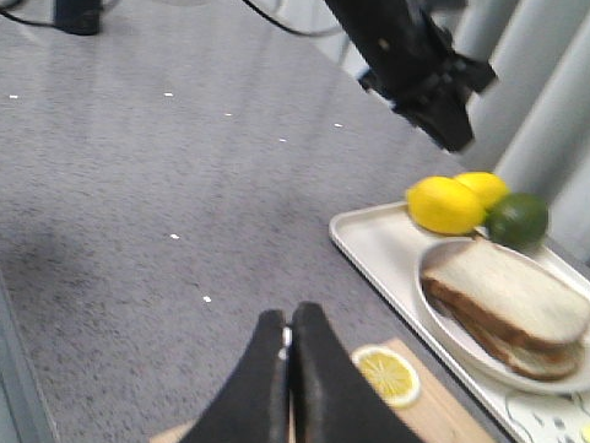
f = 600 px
**What's the range from the camera to the surface at (x=200, y=209)?**
approx. 64.0 cm

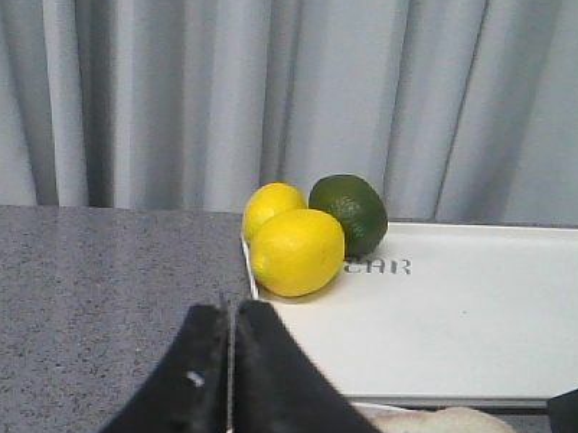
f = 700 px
**What's the range from the camera to the surface at (x=154, y=91)?**
approx. 70.4 cm

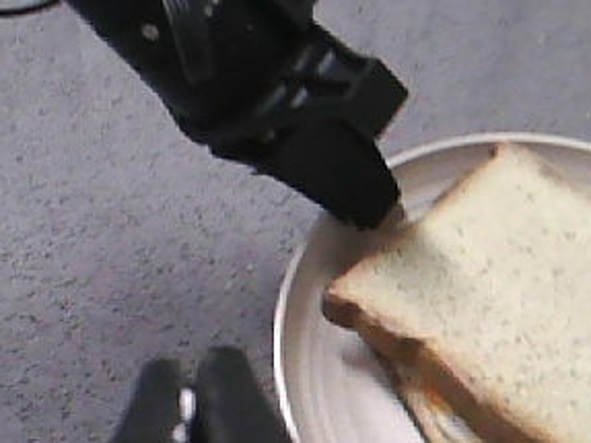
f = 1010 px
**What's the range from the camera to the surface at (x=565, y=9)?**
approx. 75.1 cm

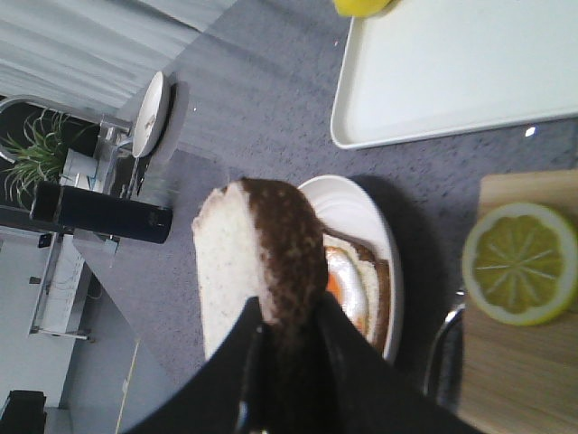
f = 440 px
**What's the range from the camera to the surface at (x=257, y=245)?**
approx. 10.1 cm

